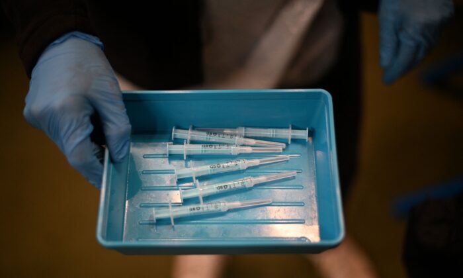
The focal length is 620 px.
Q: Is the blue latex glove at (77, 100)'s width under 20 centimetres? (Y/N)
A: Y
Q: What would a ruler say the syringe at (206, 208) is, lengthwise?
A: about 11.3 centimetres
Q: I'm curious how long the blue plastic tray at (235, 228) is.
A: about 22.9 centimetres
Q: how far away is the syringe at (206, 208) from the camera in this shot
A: about 60.2 centimetres
